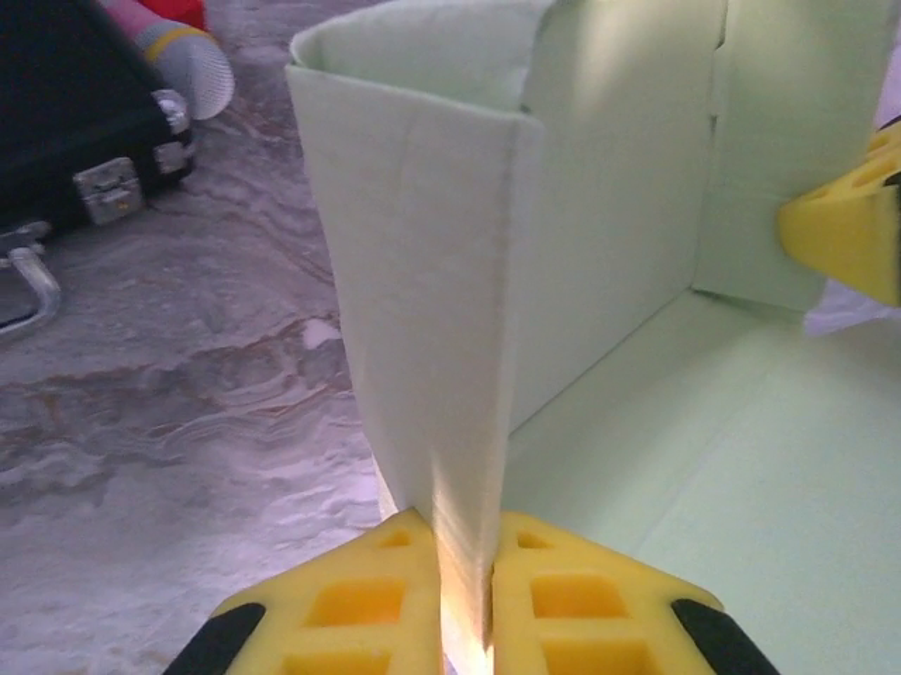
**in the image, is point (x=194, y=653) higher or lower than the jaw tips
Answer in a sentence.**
Point (x=194, y=653) is lower in the image.

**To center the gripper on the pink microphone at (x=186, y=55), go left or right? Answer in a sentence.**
To center on the pink microphone at (x=186, y=55), the arm must translate left.

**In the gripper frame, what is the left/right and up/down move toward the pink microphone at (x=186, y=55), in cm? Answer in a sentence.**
In the end effector's frame, pointing the fingers straight at the pink microphone at (x=186, y=55) calls for a shift of 16 centimeters to the left and 8 centimeters up.

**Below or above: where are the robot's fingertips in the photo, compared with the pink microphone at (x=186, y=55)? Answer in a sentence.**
In the photo, the robot's fingertips are below the pink microphone at (x=186, y=55).

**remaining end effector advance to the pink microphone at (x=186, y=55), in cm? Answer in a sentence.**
The approach depth from the fingertips to the pink microphone at (x=186, y=55) is about 28 centimeters.

